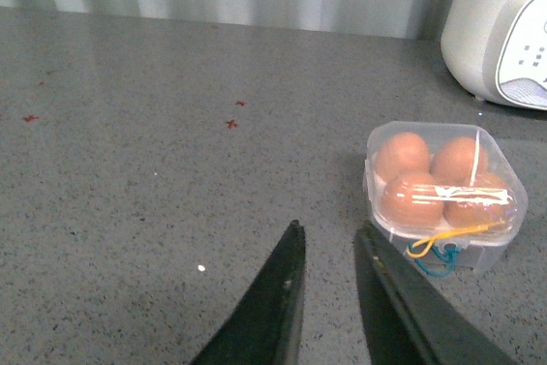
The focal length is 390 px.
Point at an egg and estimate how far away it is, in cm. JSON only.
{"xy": [404, 152], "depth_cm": 29.0}
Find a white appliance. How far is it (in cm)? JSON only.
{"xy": [522, 36], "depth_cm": 40.9}
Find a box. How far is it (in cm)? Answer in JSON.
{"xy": [440, 181], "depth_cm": 26.2}
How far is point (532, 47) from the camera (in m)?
0.412
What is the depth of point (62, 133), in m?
0.383
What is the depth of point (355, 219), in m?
0.309
